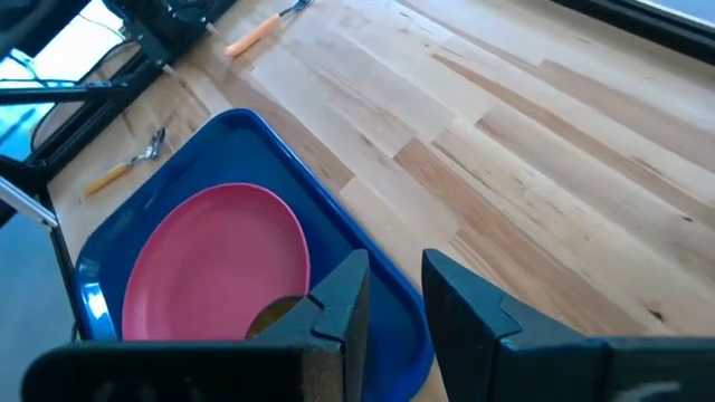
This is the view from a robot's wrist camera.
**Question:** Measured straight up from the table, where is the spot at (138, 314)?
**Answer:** Roughly 2.6 cm

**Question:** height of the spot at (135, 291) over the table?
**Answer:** Roughly 3.1 cm

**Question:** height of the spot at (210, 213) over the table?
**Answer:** Roughly 1.7 cm

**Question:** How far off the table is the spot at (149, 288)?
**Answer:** Roughly 2.1 cm

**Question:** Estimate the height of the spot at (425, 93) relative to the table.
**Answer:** Roughly 0.0 cm

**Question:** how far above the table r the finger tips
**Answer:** Roughly 26.7 cm

